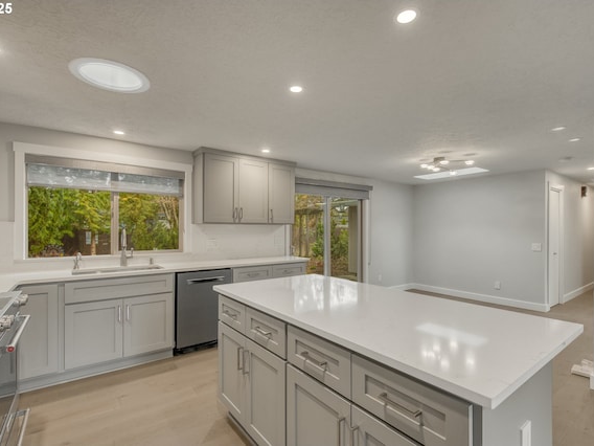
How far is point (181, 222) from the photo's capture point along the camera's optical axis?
155 inches

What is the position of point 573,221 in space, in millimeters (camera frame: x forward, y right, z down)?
(5927, 5377, -31)

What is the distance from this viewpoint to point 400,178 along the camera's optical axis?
589cm

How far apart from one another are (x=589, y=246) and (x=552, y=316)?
3.50 meters

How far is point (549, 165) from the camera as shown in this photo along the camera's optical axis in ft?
15.3

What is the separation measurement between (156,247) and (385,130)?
2.96 metres

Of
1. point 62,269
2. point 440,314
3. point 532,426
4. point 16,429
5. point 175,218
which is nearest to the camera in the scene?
point 532,426

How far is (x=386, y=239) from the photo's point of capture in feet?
20.3

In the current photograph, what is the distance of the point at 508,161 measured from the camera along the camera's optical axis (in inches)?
172

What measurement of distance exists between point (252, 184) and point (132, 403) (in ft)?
8.69

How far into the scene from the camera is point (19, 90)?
2196mm

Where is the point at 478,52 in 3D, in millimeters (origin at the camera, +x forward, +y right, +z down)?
(1702, 1011, -946)

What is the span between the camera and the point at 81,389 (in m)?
2.59

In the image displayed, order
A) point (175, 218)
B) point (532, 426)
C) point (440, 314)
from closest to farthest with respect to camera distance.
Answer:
point (532, 426)
point (440, 314)
point (175, 218)

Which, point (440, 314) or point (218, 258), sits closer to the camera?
point (440, 314)

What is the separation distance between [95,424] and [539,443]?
101 inches

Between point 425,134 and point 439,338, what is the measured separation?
2.55 m

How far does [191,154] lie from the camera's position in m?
3.93

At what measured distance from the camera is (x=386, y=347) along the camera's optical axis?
3.53 ft

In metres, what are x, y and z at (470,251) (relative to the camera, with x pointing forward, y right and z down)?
(5.79, 3.28, 0.54)

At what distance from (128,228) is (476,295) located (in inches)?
230

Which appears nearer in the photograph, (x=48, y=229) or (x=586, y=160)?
(x=48, y=229)

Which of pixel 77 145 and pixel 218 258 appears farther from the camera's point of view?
pixel 218 258
